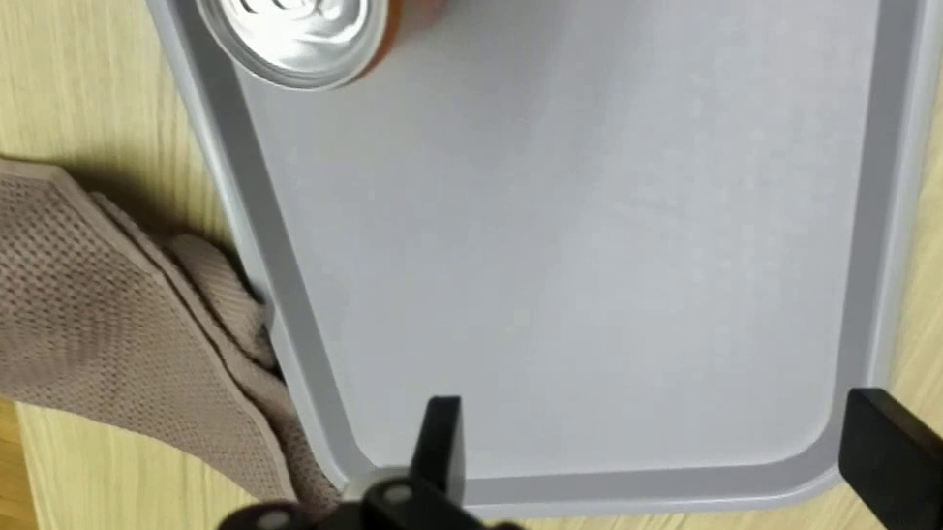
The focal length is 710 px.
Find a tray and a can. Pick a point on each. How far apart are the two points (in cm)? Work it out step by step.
Tray: at (572, 226), depth ≈ 33.3 cm
Can: at (309, 45), depth ≈ 19.9 cm
Difference across the image ≈ 8.9 cm
Depth difference = 33.3 − 19.9 = 13.4 cm
Total distance = √(difference across the image² + depth difference²) = √(8.9² + 13.4²) = 16.1 cm
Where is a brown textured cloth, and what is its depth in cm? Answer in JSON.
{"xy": [94, 321], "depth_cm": 34.1}
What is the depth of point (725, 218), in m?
0.325
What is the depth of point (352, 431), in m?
0.410
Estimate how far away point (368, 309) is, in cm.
36.6
